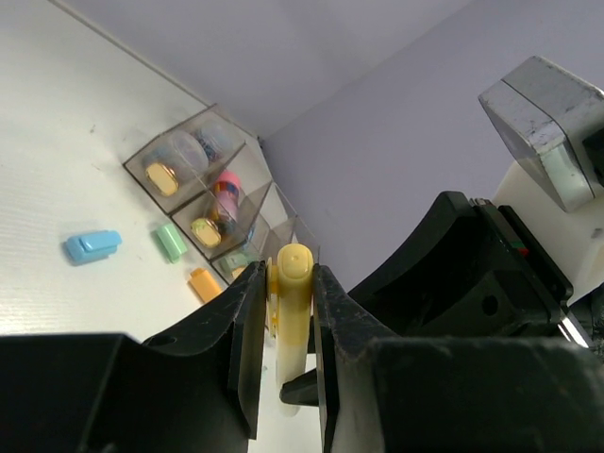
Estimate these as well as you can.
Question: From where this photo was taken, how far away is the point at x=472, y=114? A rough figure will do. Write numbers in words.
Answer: Seventy-two centimetres.

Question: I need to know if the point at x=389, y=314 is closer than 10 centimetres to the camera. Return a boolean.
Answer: False

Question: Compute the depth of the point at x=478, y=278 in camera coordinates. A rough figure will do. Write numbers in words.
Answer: Sixteen centimetres.

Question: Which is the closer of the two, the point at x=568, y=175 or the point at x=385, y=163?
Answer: The point at x=568, y=175.

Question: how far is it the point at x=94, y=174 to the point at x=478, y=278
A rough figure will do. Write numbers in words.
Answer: Thirty-seven centimetres.

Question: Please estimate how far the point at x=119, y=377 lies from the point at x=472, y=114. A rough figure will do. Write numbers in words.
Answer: Eighty centimetres.

